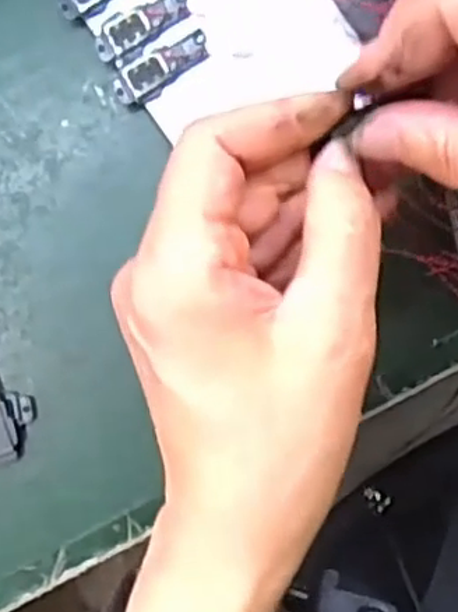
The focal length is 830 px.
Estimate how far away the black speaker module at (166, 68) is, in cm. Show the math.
Edge pixels: (116, 96), (205, 36)
True size ≈ 4.1 cm
Size in pixels = √((205 − 116)² + (96 − 36)²) = 107 px
Distance from the camera = focal length × true size / size in pixels = 830 × 4.1 / 107 = 31.8 cm
